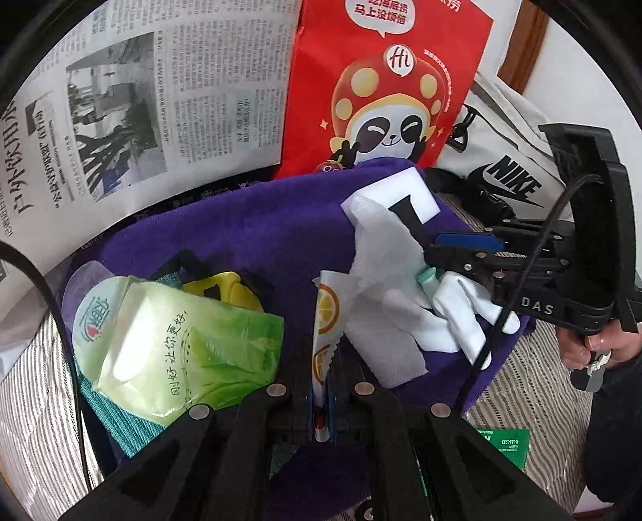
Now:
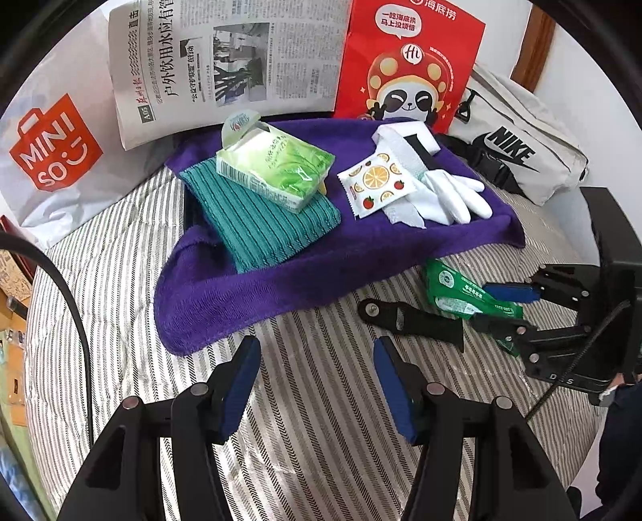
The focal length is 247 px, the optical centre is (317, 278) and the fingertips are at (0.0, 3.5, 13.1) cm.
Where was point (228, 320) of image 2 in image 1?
out of view
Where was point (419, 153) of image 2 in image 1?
[413, 232]
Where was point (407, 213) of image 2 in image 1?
[403, 358]
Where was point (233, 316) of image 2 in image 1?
out of view
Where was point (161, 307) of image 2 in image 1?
out of view
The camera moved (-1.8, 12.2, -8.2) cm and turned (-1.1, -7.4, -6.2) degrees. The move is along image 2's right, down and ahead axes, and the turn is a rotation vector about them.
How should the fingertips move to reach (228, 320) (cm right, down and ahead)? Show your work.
Match in image 1: out of view, so can't triangulate
Depth ≈ 14.9 cm
Right of the camera ≈ -5.7 cm
Down from the camera ≈ 2.6 cm
Offset = (right, down, depth) − fingertips = (-5.7, 2.6, 14.9) − (0.0, 3.5, 13.1) = (-5.7, -0.9, 1.8) cm
Would closing now pinch that exact spot? no
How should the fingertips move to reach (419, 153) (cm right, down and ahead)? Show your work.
Match in image 1: (413, 232)
Lens distortion: too large to triangulate
Depth ≈ 25.2 cm
Right of the camera ≈ 12.3 cm
Down from the camera ≈ -15.2 cm
Offset = (right, down, depth) − fingertips = (12.3, -15.2, 25.2) − (0.0, 3.5, 13.1) = (12.3, -18.7, 12.1) cm
Would closing now pinch that exact spot? no
